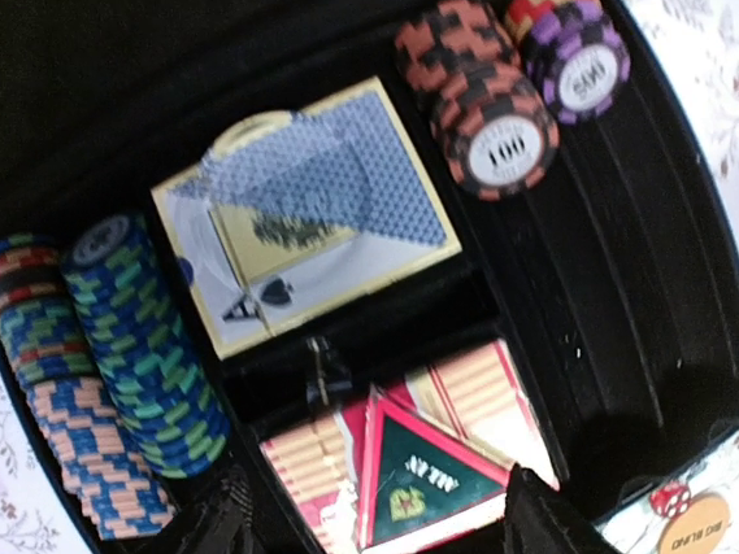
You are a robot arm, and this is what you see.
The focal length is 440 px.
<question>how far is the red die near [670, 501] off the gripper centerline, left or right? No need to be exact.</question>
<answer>5 inches right</answer>
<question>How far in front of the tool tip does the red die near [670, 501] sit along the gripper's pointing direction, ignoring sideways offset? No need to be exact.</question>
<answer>about 1 inch</answer>
